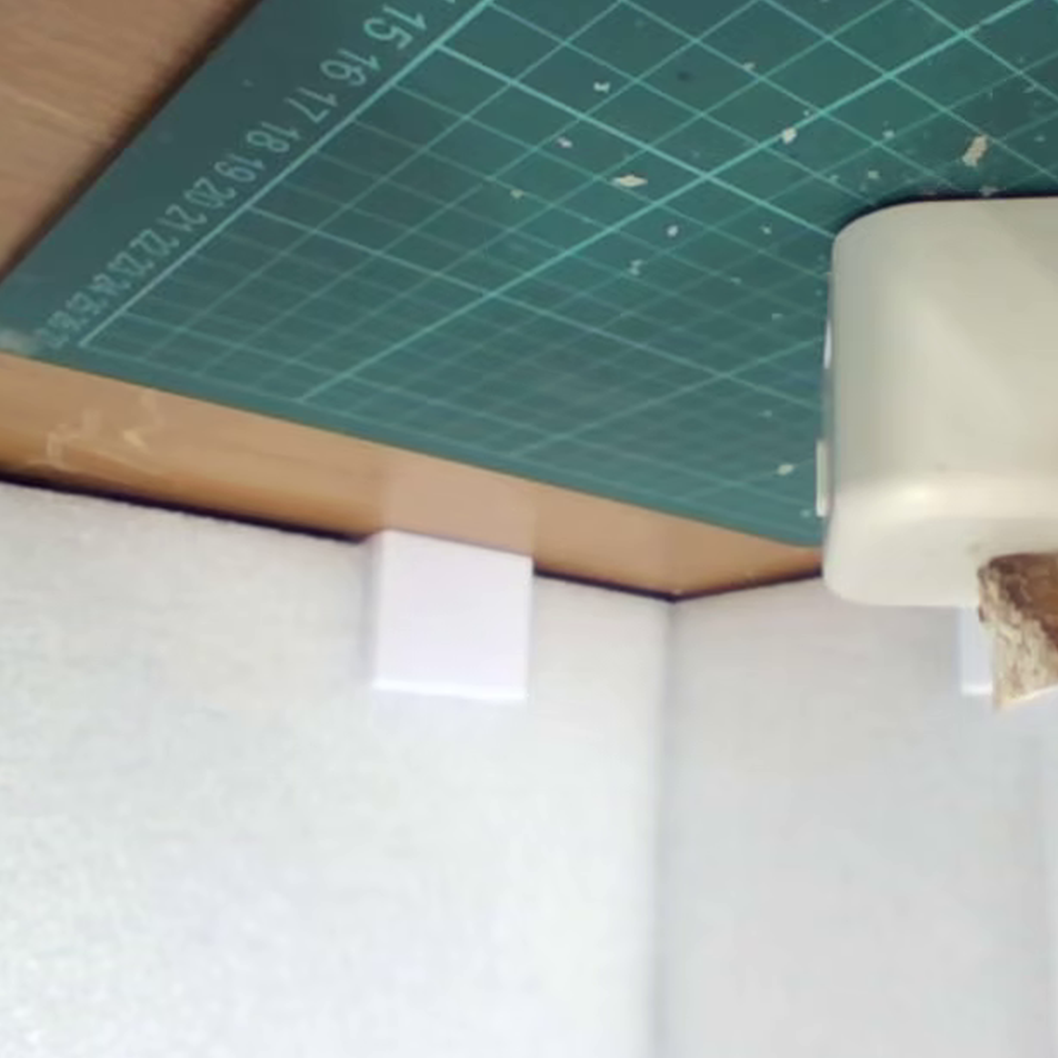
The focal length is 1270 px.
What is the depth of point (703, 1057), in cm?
57.5
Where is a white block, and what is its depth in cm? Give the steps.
Pixel: (447, 588)
Endpoints: (367, 611), (530, 620)
Apparent size = sqrt((530 - 367)^2 + (620 - 611)^2) = 163 px
Actual size: about 7.4 cm
Distance = focal length * actual size / apparent size = 1270 * 7.4 / 163 = 57.7 cm
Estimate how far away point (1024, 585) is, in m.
0.260
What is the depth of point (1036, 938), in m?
0.466
